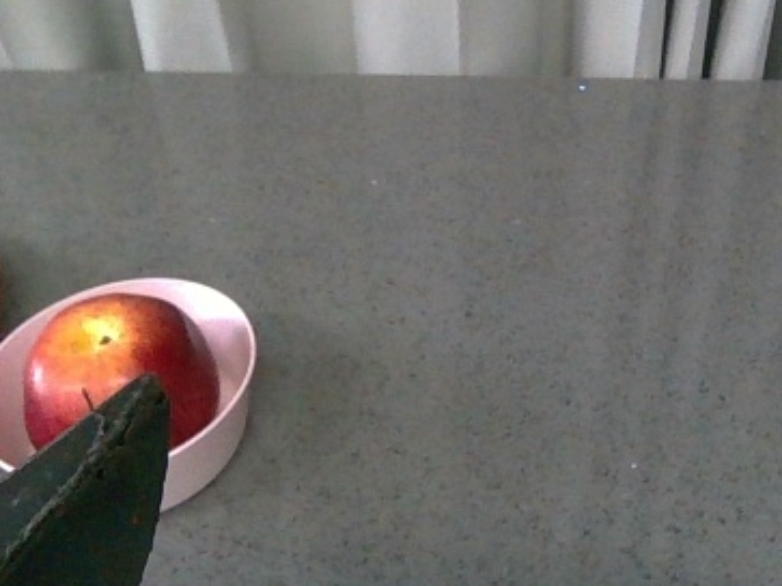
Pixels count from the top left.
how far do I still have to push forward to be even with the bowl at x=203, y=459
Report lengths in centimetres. I'd say 18.4cm.
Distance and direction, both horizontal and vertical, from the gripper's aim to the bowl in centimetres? Just 11.4cm left and 20.5cm down.
